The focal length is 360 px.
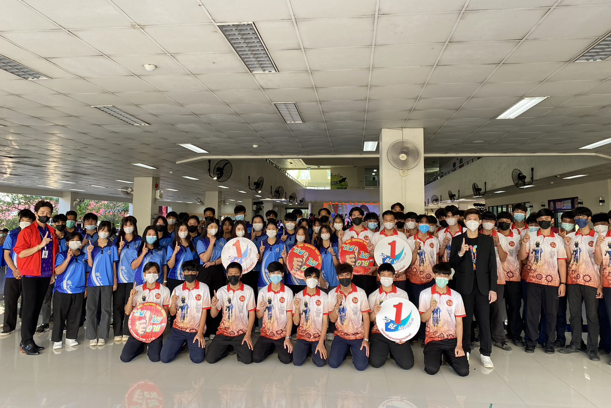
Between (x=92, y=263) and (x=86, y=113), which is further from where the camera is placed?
(x=86, y=113)

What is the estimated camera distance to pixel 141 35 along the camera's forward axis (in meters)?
3.24

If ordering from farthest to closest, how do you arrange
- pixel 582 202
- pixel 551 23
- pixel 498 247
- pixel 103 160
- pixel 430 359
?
pixel 582 202, pixel 103 160, pixel 498 247, pixel 430 359, pixel 551 23

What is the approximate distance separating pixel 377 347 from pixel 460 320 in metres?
0.89

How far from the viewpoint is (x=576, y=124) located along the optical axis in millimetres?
6039

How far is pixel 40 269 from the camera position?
4.38m

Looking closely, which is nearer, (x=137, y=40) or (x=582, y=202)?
(x=137, y=40)

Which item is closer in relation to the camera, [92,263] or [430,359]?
[430,359]

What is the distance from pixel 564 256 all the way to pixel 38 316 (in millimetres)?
6312

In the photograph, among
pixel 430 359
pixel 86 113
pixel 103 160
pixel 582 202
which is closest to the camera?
pixel 430 359

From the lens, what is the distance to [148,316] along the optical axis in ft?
12.8

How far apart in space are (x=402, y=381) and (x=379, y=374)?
0.79ft

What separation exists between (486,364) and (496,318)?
604 mm

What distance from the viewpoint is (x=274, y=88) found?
14.9ft

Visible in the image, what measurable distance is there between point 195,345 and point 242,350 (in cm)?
50

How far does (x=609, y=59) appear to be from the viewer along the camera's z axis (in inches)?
144

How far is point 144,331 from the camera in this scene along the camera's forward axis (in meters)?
3.85

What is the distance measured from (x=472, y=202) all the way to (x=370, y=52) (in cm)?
2086

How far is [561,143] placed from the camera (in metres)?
7.40

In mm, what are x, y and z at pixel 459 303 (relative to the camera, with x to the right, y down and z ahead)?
(1587, 1026, 3742)

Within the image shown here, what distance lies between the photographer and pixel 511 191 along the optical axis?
14.8 meters

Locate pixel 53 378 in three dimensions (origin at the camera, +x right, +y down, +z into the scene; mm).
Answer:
(-2422, 1680, 3498)

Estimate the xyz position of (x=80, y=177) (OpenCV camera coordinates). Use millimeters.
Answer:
(-8072, -941, 13031)
